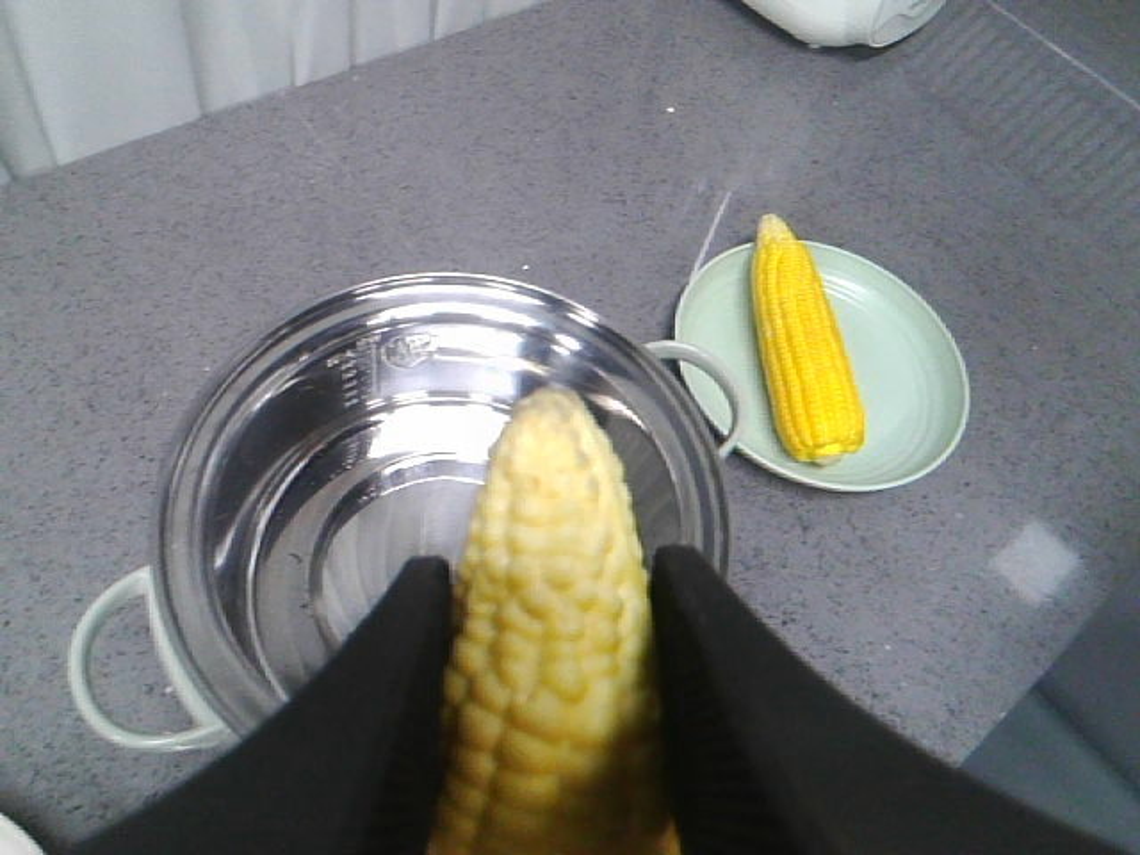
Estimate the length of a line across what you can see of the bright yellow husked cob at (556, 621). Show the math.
Real span ≈ 2.2 cm
Opposite edges: (456, 621), (649, 621)
Span in the image = 649 - 456 = 193 px
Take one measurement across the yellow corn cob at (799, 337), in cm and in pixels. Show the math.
Real span ≈ 5.0 cm
Opposite edges: (761, 349), (838, 327)
Span in the image = √((838 - 761)² + (349 - 327)²) = 80 px
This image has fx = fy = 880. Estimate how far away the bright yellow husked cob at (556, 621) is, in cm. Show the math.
Depth = focal length × real span / span in the image = 880 × 2.2 / 193 = 10.0 cm
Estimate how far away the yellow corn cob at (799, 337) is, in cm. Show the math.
Depth = focal length × real span / span in the image = 880 × 5.0 / 80 = 55.0 cm
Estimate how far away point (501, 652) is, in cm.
9.5
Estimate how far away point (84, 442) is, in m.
0.50
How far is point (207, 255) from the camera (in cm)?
58.2
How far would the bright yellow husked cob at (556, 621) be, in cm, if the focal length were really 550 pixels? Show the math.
Depth = focal length × real span / span in the image = 550 × 2.2 / 193 = 6.3 cm
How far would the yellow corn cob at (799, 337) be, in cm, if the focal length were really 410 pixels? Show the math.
Depth = focal length × real span / span in the image = 410 × 5.0 / 80 = 25.6 cm
